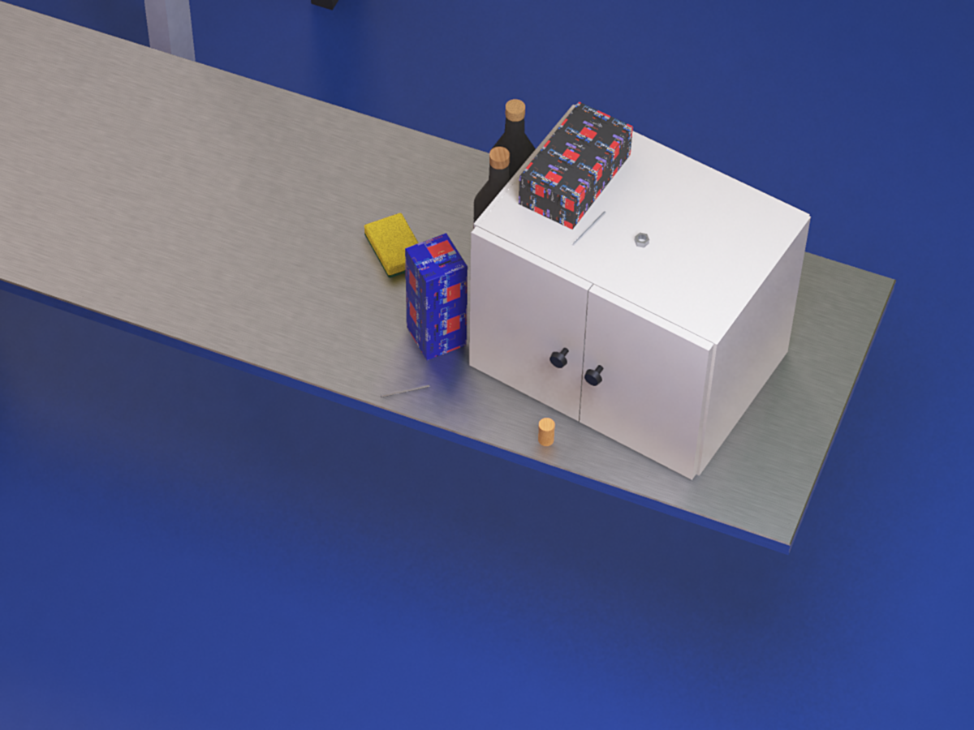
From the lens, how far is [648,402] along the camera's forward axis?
396.8cm

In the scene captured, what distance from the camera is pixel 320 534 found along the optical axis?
4.829 meters

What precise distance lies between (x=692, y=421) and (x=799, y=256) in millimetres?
298

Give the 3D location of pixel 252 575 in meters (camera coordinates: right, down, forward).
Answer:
(-0.418, 0.374, 4.775)

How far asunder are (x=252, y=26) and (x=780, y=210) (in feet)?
6.346

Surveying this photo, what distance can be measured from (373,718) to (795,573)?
80.1cm

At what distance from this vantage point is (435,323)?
162.03 inches

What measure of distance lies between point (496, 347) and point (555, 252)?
0.259 m

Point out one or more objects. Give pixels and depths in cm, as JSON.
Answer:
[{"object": "box", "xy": [436, 296], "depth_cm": 406.4}]

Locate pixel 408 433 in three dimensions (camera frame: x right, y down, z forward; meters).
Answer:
(-0.145, 0.127, 4.964)

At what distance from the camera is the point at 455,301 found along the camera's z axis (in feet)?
13.442

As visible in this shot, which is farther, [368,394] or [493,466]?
[493,466]

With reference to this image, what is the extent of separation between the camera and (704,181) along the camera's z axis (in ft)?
13.049

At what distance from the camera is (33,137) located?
4.447 metres

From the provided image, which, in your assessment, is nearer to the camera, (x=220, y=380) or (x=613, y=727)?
(x=613, y=727)

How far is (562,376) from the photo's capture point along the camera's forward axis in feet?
13.282

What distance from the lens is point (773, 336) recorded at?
407.4 centimetres

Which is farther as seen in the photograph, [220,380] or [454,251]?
[220,380]
